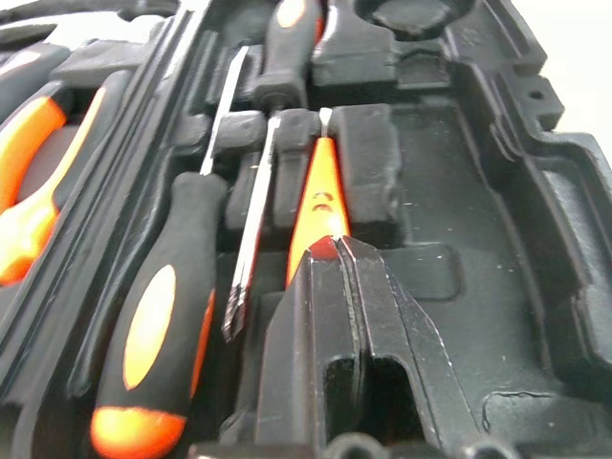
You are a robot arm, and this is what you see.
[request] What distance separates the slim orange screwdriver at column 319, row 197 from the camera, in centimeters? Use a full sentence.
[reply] From the lens, the slim orange screwdriver at column 319, row 197 is about 11.5 centimeters away.
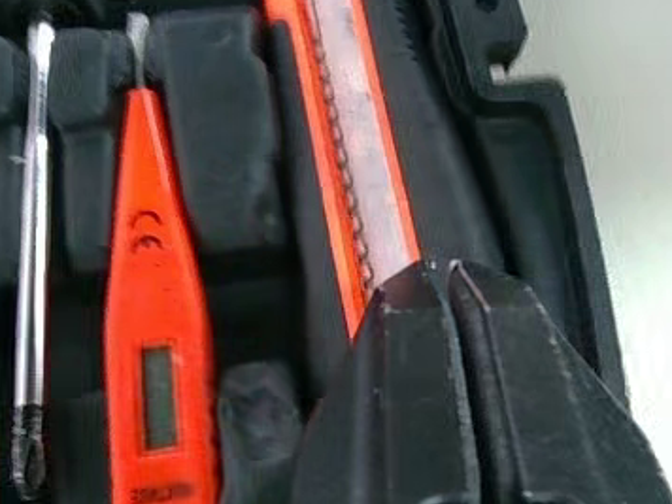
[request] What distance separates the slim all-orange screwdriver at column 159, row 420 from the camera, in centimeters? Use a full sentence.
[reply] From the lens, the slim all-orange screwdriver at column 159, row 420 is about 12.2 centimeters away.
